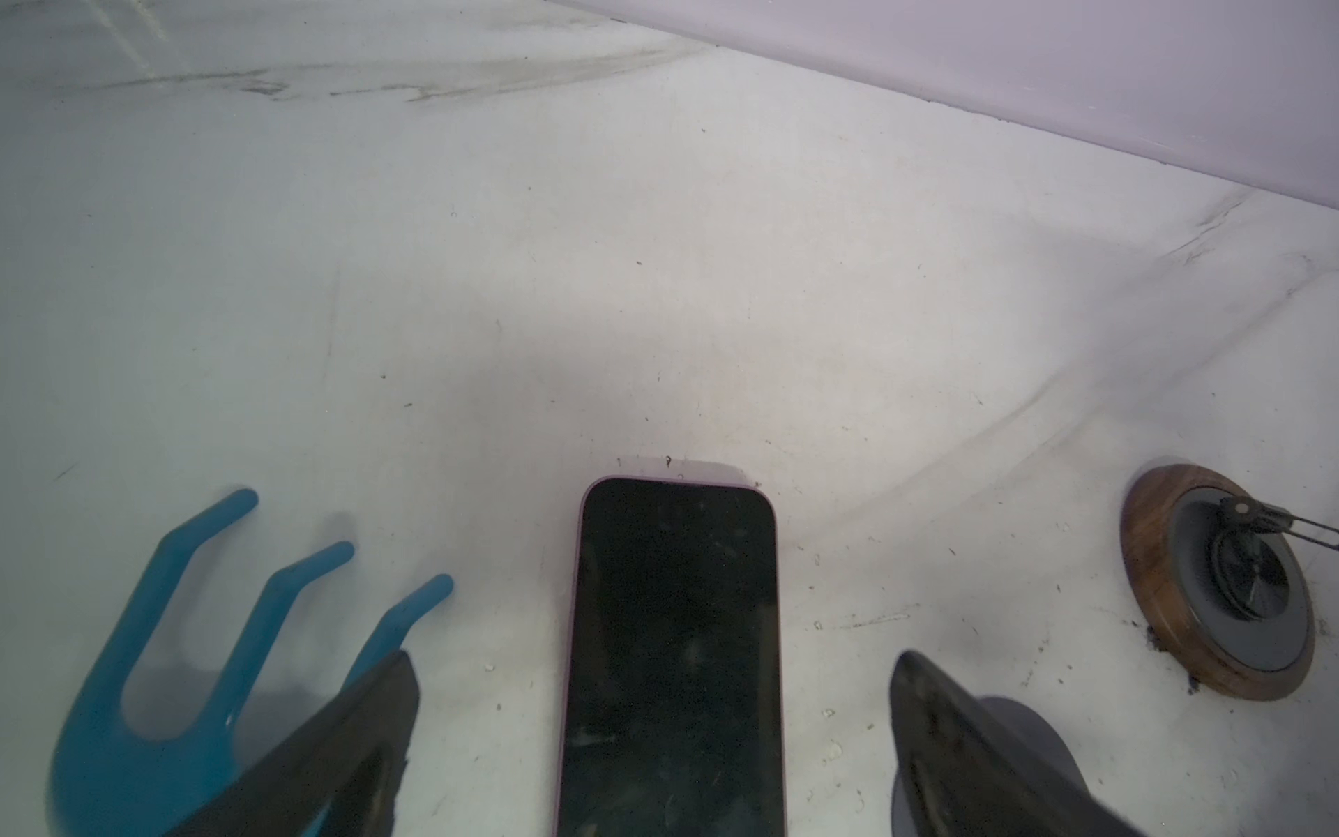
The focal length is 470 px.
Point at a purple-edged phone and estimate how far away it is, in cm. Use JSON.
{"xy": [671, 727], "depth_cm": 14.8}
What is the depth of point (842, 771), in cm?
16.1
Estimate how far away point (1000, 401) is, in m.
0.22
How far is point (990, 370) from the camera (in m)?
0.23
